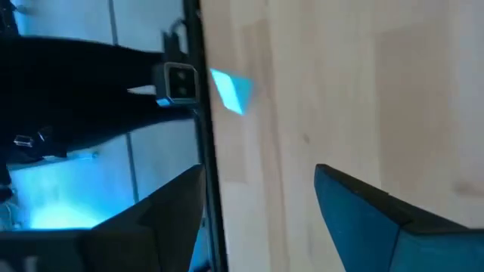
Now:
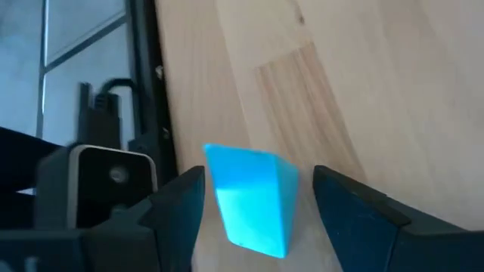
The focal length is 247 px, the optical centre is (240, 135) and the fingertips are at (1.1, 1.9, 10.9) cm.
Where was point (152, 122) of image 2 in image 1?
[195, 46]
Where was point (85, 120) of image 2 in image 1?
[167, 49]
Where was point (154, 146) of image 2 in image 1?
[196, 60]
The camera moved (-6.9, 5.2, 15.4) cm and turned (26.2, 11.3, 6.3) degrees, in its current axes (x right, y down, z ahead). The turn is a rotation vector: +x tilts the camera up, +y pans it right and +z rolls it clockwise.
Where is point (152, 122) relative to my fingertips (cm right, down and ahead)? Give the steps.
In image 1: (195, 46)
Lens distortion: small
Without the rotation = (195, 46) rotated by (-26.2, -11.3, -6.3) degrees = (142, 169)
Disparity in y = 169 - 122 = 47 px
Pixels from centre = 169 - 135 = 34 px
Depth = (focal length * move down - pixels from centre * move ahead) / disparity = (247 * 5.2 - 34 * 15.4) / 47 = (1284.4 - 523.6) / 47 = 760.8 / 47 = 16.2 cm
Right of the camera = (x - centre x) * depth / focal length = (152 - 240) * 16.2 / 247 = -5.8 cm
Down from the camera = (y - centre y) * depth / focal length = (122 - 135) * 16.2 / 247 = -0.9 cm
Offset = (right, down, depth) - fingertips = (-5.8, -0.9, 16.2) - (1.1, 1.9, 10.9) = (-6.9, -2.8, 5.3) cm
Between the fingers? no
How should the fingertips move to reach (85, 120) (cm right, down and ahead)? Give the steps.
In image 1: (167, 49)
Lens distortion: small
Without the rotation = (167, 49) rotated by (-26.2, -11.3, -6.3) degrees = (111, 175)
Disparity in y = 175 - 120 = 55 px
Pixels from centre = 175 - 135 = 40 px
Depth = (focal length * move down - pixels from centre * move ahead) / disparity = (247 * 5.2 - 40 * 15.4) / 55 = (1284.4 - 616) / 55 = 668.4 / 55 = 12.2 cm
Right of the camera = (x - centre x) * depth / focal length = (85 - 240) * 12.2 / 247 = -7.7 cm
Down from the camera = (y - centre y) * depth / focal length = (120 - 135) * 12.2 / 247 = -0.7 cm
Offset = (right, down, depth) - fingertips = (-7.7, -0.7, 12.2) - (1.1, 1.9, 10.9) = (-8.8, -2.6, 1.3) cm
Between the fingers? no
